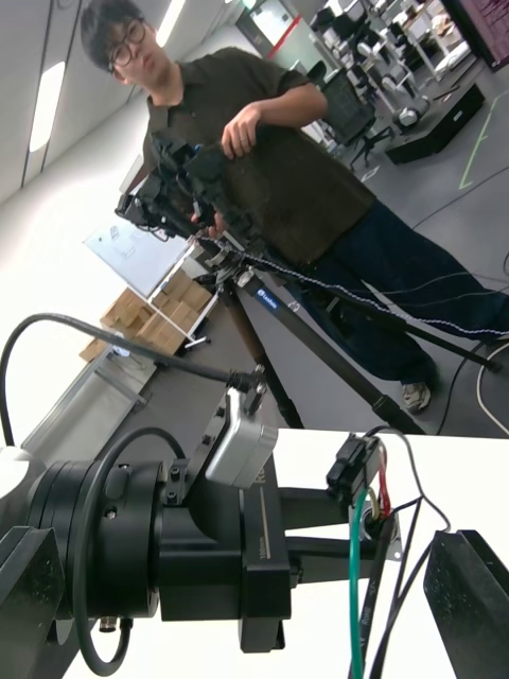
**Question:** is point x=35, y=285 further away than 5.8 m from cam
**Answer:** no

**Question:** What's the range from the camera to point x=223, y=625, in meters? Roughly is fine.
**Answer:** 0.66 m

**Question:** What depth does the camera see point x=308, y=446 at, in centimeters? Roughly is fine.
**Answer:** 81 cm

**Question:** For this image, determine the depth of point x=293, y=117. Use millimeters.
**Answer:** 1069 mm

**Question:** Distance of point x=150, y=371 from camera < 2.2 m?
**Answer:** no

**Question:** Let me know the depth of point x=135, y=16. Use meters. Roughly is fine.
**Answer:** 1.17 m

